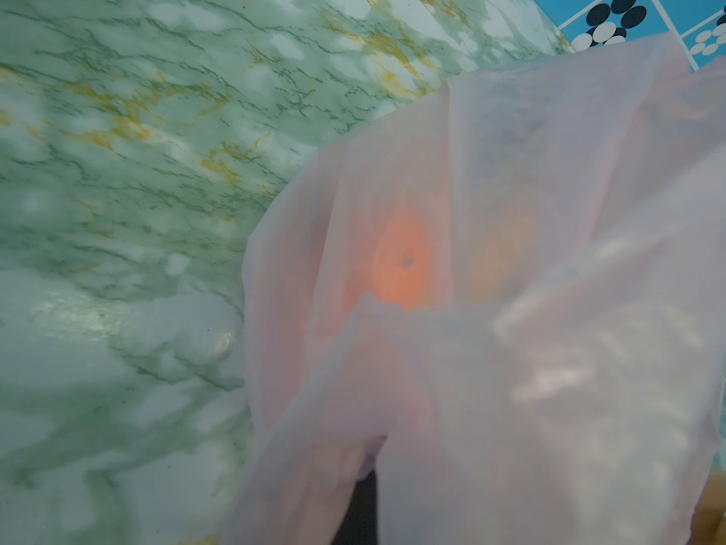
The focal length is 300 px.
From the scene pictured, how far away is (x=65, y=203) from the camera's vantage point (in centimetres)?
12.1

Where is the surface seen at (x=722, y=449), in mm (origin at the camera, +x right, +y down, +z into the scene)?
(472, 220, 371)

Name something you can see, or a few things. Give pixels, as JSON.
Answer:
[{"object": "small orange", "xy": [400, 264]}, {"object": "plastic bag", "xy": [525, 283]}]

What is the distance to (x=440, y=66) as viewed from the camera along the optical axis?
22.0 centimetres

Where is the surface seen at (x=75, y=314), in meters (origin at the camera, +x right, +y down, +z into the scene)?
(-0.100, 0.013, 0.119)

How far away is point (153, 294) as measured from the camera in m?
0.13

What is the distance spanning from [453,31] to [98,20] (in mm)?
226

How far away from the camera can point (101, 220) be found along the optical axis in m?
0.12

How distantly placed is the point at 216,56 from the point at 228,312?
0.378 feet

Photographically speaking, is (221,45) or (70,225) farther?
(221,45)

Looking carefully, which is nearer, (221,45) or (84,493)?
(84,493)

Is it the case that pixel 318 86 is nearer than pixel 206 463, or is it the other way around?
pixel 206 463

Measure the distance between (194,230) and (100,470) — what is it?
0.276 ft

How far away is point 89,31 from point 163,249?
0.286 ft

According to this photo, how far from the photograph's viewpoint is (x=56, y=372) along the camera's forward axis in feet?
0.38

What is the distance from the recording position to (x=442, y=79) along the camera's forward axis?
0.22 meters

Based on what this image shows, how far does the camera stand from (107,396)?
0.12 metres

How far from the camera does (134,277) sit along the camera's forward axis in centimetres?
12.7
